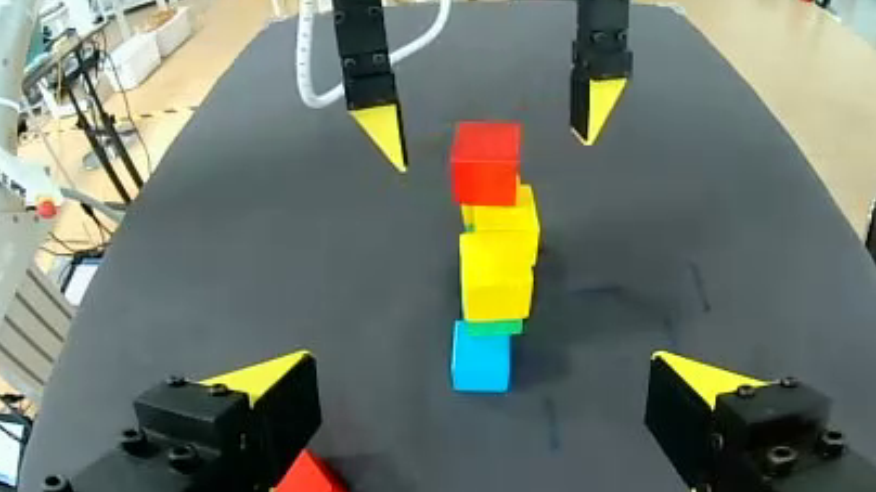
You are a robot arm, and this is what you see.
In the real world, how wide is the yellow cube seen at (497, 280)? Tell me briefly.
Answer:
I'd say 3.0 cm.
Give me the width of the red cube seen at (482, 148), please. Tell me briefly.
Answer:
roughly 3.0 cm
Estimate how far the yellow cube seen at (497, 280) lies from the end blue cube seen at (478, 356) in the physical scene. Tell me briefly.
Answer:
Close to 6.0 cm.
